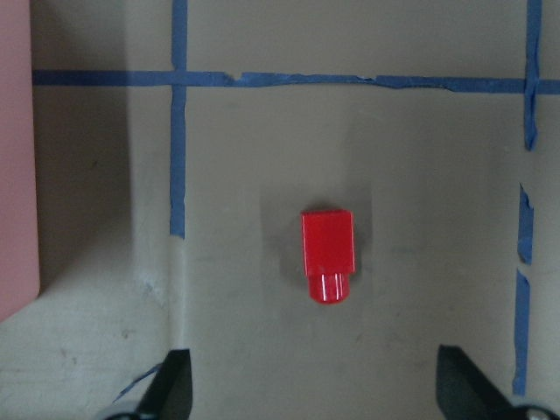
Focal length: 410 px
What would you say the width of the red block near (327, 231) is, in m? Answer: 0.030 m
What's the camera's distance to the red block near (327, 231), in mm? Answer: 243 mm
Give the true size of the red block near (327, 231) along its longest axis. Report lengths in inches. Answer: 2.2 in
